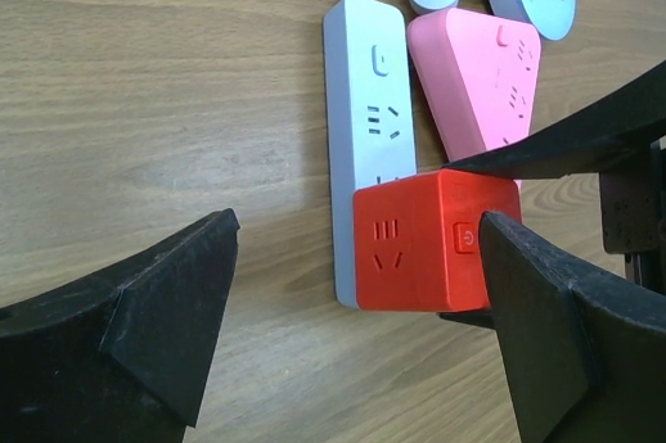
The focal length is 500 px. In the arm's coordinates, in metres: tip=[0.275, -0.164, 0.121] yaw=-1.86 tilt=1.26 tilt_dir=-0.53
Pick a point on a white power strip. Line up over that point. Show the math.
White power strip: at (364, 30)
Where the gripper would land: (219, 254)
Error right in the picture ≈ 0.059 m
Error up in the picture ≈ 0.126 m
Picture right, in the arm's axes = (cos(yaw), sin(yaw)) = (cos(-1.86), sin(-1.86)) = (-0.285, -0.958)
Picture up, in the arm's axes = (-sin(yaw), cos(yaw)) = (0.958, -0.285)
Move = error right × picture right + error up × picture up = 0.059 × (-0.285, -0.958) + 0.126 × (0.958, -0.285) = (0.104, -0.092) m
Target = tip + move = (0.275, -0.164) + (0.104, -0.092) = (0.379, -0.256) m
Distance to move = √(0.104² + (-0.092)²) = 0.139 m
Lined up already (within 0.02 m)? 0.139 ≥ 0.02, so no
